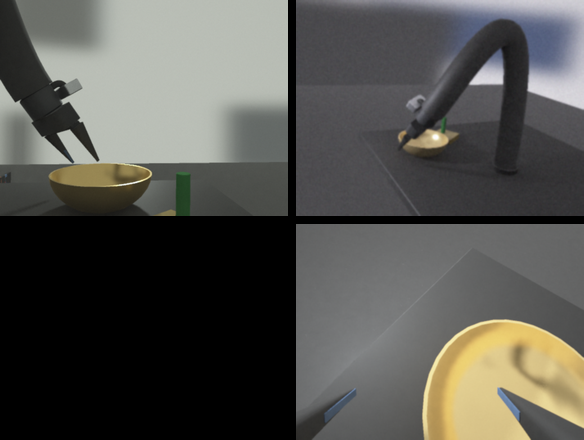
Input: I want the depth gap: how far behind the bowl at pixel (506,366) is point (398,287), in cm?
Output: about 107.6 centimeters
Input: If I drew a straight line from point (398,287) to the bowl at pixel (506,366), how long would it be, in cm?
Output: about 120.1 centimeters
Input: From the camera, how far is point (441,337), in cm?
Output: about 22.9 centimeters
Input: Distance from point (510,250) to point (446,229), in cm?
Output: about 69.1 centimeters
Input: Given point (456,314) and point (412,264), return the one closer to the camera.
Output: point (456,314)
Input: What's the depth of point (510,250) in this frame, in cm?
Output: about 179.8 centimeters
